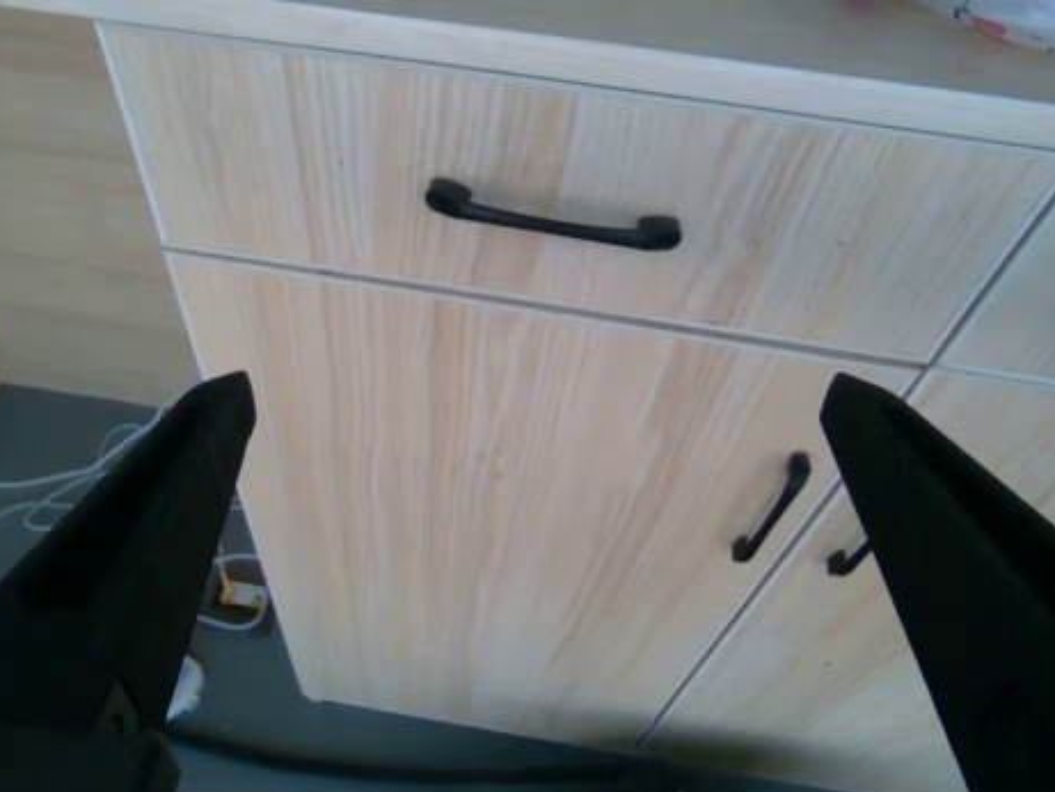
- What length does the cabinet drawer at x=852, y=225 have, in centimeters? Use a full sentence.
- Based on the photo, the length of the cabinet drawer at x=852, y=225 is estimated at 44.4 cm.
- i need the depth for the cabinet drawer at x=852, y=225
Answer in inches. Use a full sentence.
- The cabinet drawer at x=852, y=225 has a depth from the camera of 14.6 in.
